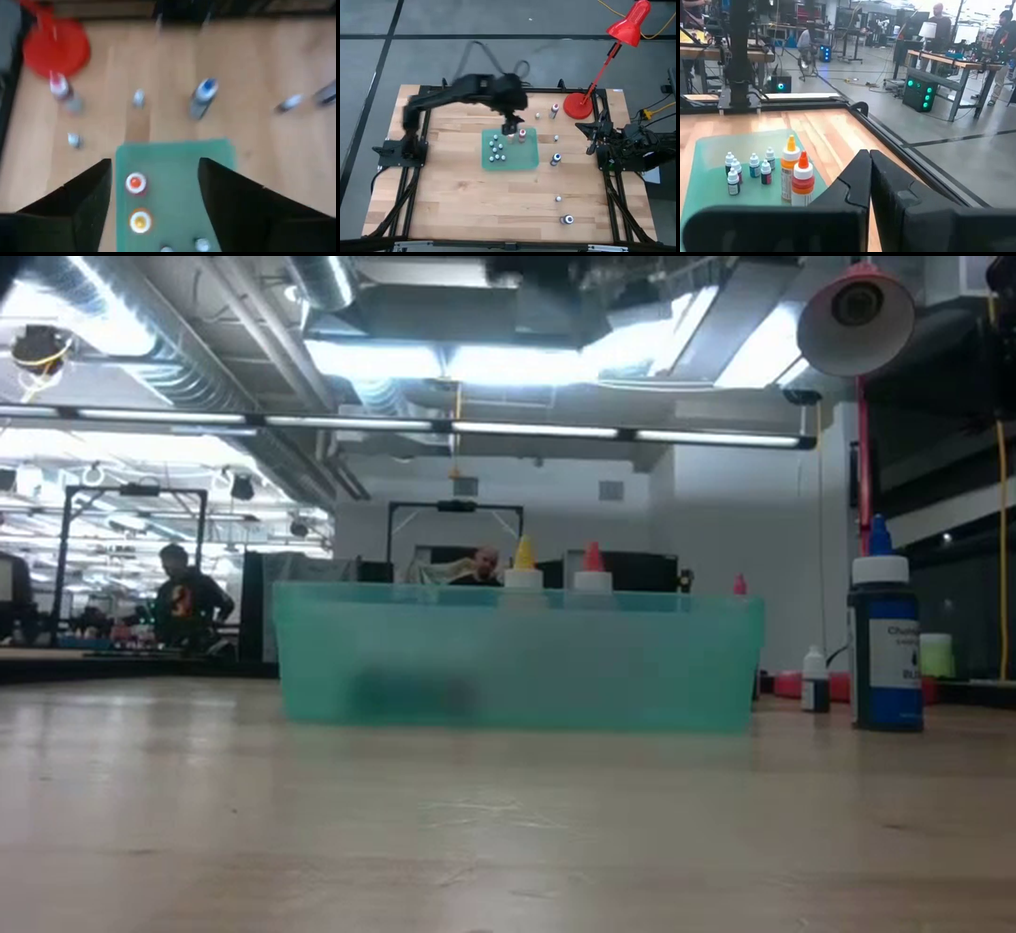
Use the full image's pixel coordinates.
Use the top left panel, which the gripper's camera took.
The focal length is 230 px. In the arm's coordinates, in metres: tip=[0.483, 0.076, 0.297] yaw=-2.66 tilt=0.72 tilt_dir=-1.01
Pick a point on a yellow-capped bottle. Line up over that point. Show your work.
Yellow-capped bottle: at (140, 222)
Where the gripper would land: (156, 202)
Error right in the picture ≈ -0.028 m
Error up in the picture ≈ -0.030 m
Picture right, in the arm's axes = (cos(yaw), sin(yaw)) = (cos(-2.66), sin(-2.66)) = (-0.886, -0.463)
Picture up, in the arm's axes = (-sin(yaw), cos(yaw)) = (0.463, -0.886)
Move = error right × picture right + error up × picture up = -0.028 × (-0.886, -0.463) + (-0.030) × (0.463, -0.886) = (0.011, 0.040) m
Target = tip + move = (0.483, 0.076) + (0.011, 0.040) = (0.494, 0.116) m
Distance to move = √(0.011² + 0.040²) = 0.041 m
Lined up before the move (within 0.02 m)? 0.041 ≥ 0.02, so no
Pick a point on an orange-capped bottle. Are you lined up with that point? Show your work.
Orange-capped bottle: at (135, 183)
Where the gripper would land: (156, 202)
Error right in the picture ≈ -0.035 m
Error up in the picture ≈ 0.028 m
Picture right, in the arm's axes = (cos(yaw), sin(yaw)) = (cos(-2.66), sin(-2.66)) = (-0.886, -0.463)
Picture up, in the arm's axes = (-sin(yaw), cos(yaw)) = (0.463, -0.886)
Move = error right × picture right + error up × picture up = -0.035 × (-0.886, -0.463) + 0.028 × (0.463, -0.886) = (0.044, -0.009) m
Target = tip + move = (0.483, 0.076) + (0.044, -0.009) = (0.527, 0.067) m
Distance to move = √(0.044² + (-0.009)²) = 0.045 m
Lined up (within 0.02 m)? 0.045 ≥ 0.02, so no
